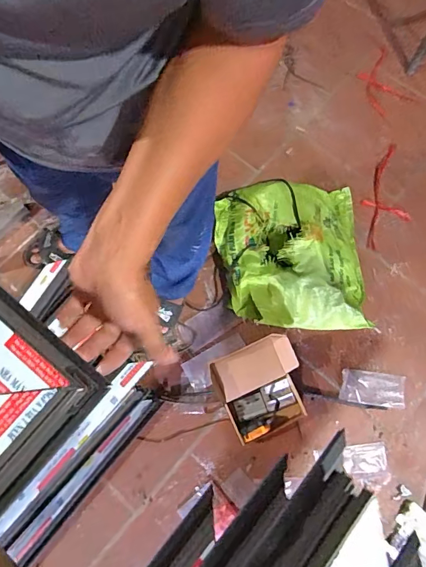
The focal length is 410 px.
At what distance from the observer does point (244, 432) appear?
3.542ft

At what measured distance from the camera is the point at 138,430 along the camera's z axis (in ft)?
3.677

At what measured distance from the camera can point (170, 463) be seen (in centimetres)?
112.7

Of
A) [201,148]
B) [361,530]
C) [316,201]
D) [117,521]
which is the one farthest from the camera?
[316,201]

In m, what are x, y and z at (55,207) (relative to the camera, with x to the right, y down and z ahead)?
(-0.328, -0.158, 0.864)

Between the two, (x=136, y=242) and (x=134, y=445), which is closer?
(x=136, y=242)

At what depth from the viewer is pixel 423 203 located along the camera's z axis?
135.9 cm

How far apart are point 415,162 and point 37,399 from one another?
145.4 cm

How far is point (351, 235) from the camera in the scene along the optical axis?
125.3 cm

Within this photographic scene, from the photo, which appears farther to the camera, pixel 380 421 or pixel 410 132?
pixel 410 132

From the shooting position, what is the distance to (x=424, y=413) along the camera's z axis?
1.155 m

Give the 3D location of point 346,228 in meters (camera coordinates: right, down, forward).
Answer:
(0.405, -0.166, 1.258)

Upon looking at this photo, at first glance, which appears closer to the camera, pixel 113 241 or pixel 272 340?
pixel 113 241

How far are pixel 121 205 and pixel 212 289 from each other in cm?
90.0

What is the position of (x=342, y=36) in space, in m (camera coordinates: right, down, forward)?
(0.471, -0.902, 1.510)

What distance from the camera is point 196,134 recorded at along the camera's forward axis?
359 millimetres

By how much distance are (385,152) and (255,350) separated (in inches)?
32.28

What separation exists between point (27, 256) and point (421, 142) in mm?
1359

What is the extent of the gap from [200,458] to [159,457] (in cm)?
11.1

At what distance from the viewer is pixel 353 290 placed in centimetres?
117.6

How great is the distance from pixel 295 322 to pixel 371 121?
76.9 centimetres

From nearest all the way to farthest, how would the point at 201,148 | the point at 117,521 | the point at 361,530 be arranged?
the point at 361,530 → the point at 201,148 → the point at 117,521

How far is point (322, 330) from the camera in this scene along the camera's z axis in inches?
47.98
